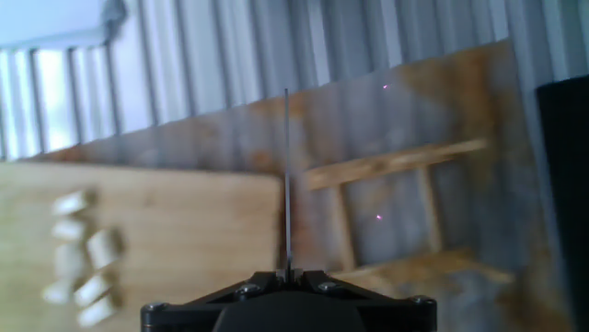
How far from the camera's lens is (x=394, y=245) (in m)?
0.45

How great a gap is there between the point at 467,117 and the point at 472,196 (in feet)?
0.28

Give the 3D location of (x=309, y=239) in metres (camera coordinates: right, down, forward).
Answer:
(0.013, 0.082, 0.441)

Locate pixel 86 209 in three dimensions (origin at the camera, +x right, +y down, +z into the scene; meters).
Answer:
(-0.211, 0.048, 0.418)

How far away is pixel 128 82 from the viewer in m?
0.44

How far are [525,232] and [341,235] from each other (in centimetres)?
19.8

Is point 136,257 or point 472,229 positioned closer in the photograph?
point 136,257

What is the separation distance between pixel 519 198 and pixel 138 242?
402 millimetres

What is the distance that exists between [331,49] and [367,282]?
9.82 inches

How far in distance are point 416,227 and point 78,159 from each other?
0.36 meters

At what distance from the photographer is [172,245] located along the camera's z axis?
42.0cm

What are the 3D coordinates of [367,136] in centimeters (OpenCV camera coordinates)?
(7.6, -2.8, 44.8)

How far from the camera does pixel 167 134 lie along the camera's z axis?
44.0cm

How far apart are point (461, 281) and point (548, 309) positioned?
0.10 metres

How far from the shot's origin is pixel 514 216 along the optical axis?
450mm

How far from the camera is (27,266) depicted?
16.29 inches

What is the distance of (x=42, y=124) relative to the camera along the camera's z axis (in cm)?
43.8

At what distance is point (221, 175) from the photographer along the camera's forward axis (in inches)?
16.69

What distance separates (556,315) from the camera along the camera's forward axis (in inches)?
17.54

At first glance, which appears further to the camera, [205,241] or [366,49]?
[366,49]
